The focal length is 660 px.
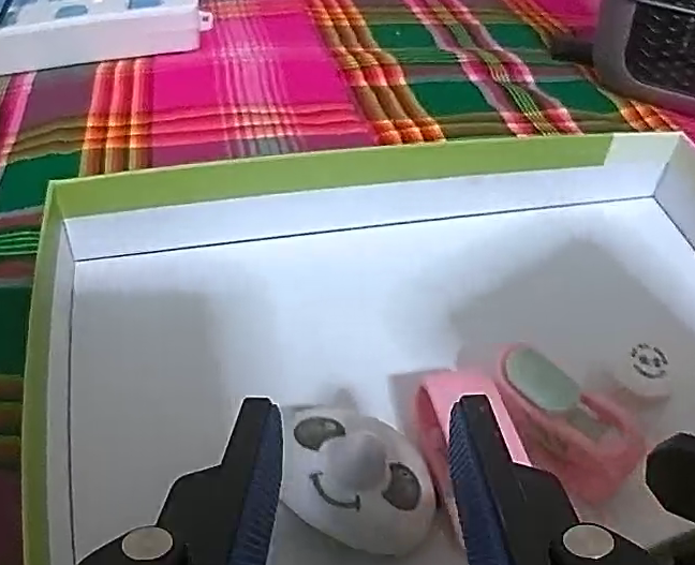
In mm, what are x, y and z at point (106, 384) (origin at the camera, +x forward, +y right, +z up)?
(184, -71, -30)

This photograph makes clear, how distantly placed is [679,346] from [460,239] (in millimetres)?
89

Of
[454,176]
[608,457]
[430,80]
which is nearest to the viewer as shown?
[608,457]

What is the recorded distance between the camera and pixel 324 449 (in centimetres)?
15.2

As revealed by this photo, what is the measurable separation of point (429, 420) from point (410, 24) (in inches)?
11.51

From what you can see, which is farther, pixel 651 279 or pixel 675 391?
pixel 651 279

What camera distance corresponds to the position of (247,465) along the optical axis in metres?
0.10

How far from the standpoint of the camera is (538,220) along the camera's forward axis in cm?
25.0

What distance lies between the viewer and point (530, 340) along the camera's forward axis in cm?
20.9

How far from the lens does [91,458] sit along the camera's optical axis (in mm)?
167

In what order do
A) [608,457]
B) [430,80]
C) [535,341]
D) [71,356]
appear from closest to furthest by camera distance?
1. [608,457]
2. [71,356]
3. [535,341]
4. [430,80]

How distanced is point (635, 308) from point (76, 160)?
0.757 feet

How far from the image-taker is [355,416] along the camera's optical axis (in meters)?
0.16

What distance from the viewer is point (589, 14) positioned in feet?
1.43

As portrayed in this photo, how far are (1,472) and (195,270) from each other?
0.305 ft

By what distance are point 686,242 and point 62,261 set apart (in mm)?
238

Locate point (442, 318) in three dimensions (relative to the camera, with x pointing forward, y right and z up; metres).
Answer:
(0.214, 0.031, -0.012)

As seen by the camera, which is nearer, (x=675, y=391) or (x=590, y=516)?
(x=590, y=516)

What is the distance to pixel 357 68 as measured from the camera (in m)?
0.33

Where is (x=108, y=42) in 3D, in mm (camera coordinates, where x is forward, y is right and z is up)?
(321, -129, 127)

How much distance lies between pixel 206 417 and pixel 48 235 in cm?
7.1

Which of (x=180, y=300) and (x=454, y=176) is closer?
(x=180, y=300)

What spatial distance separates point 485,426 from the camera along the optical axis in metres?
0.11
